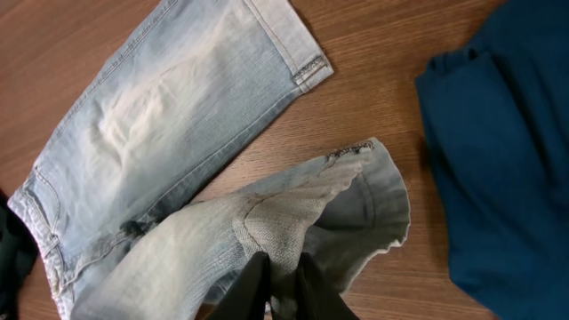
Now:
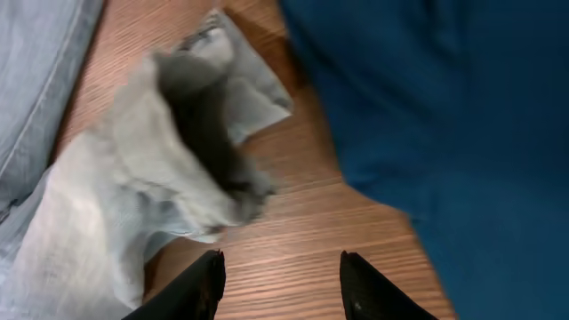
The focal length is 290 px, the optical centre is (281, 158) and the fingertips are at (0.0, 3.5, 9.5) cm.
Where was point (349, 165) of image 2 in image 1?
[459, 267]
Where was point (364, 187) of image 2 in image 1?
[470, 289]
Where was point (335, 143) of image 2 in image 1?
[450, 247]
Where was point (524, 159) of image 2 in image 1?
out of view
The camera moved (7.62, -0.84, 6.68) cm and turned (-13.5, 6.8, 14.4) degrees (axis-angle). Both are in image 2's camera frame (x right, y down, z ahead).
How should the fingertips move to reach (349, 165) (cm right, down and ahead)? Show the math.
Same point in image 1: (459, 267)
Lens distortion: small
Corrected for the turn = (459, 267) rotated by (13.5, -6.8, -14.4) degrees = (420, 152)
Shift in x = 420 - 349 = 71 px
Pixels from centre = 420 - 281 = 139 px
Depth = (focal length * move right - pixels from centre * move ahead) / shift = (290 * 7.62 - 139 * 6.68) / 71 = (2209.8 - 928.52) / 71 = 1281.28 / 71 = 18.0 cm
Right of the camera = (x - centre x) * depth / focal length = (349 - 281) * 18.0 / 290 = 4.2 cm
Down from the camera = (y - centre y) * depth / focal length = (165 - 158) * 18.0 / 290 = 0.4 cm
Offset = (right, down, depth) - fingertips = (4.2, 0.4, 18.0) - (0.0, 3.5, 9.5) = (4.2, -3.1, 8.5) cm
Between the fingers? no
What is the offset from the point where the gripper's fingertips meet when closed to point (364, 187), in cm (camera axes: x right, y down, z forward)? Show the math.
Same point in image 1: (470, 289)
Lens distortion: small
Corrected for the turn = (470, 289) rotated by (13.5, -6.8, -14.4) degrees = (431, 168)
Shift in x = 431 - 364 = 67 px
Pixels from centre = 431 - 281 = 150 px
Depth = (focal length * move right - pixels from centre * move ahead) / shift = (290 * 7.62 - 150 * 6.68) / 67 = (2209.8 - 1002) / 67 = 1207.8 / 67 = 18.0 cm
Right of the camera = (x - centre x) * depth / focal length = (364 - 281) * 18.0 / 290 = 5.2 cm
Down from the camera = (y - centre y) * depth / focal length = (187 - 158) * 18.0 / 290 = 1.8 cm
Offset = (right, down, depth) - fingertips = (5.2, 1.8, 18.0) - (0.0, 3.5, 9.5) = (5.2, -1.7, 8.5) cm
Between the fingers? no
